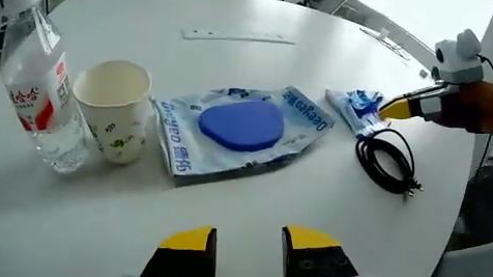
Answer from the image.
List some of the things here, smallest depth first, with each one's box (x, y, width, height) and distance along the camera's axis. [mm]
- white paper cup: [72, 60, 79, 104]; 180 mm
- blue oval object: [199, 101, 85, 50]; 257 mm
- coiled black cable: [356, 129, 67, 67]; 299 mm
- white plastic strip: [182, 29, 113, 16]; 422 mm

